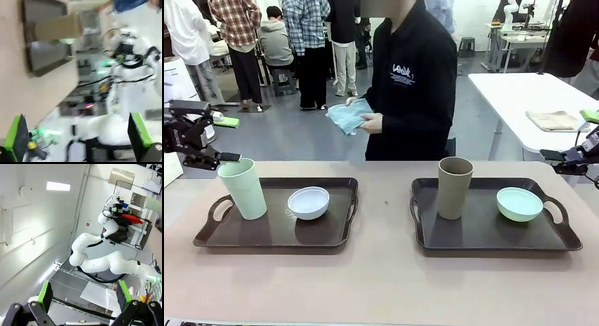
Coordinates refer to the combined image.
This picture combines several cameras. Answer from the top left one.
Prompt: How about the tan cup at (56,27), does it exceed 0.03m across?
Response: yes

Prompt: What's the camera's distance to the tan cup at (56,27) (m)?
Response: 0.598m

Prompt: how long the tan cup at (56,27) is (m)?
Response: 0.170m

